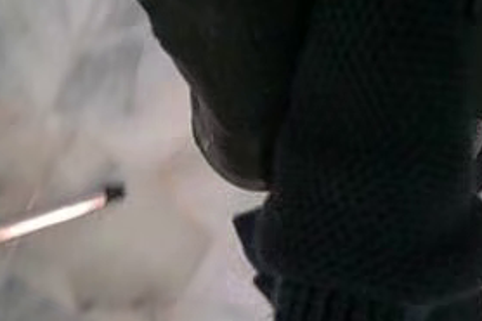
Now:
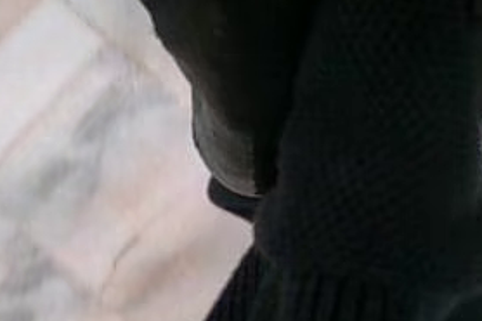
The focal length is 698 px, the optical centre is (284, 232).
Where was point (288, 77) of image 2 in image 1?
on the gripper
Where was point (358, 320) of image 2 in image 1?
on the gripper
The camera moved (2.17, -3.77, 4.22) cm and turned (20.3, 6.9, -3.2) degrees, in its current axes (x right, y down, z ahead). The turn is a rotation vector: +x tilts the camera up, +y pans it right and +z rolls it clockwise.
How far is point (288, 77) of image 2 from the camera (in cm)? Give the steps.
Match in image 1: it moves with the camera, so can't triangulate
Estimated depth: about 6.7 cm
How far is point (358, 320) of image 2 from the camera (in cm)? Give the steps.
Match in image 1: it moves with the camera, so can't triangulate
Estimated depth: about 6.0 cm
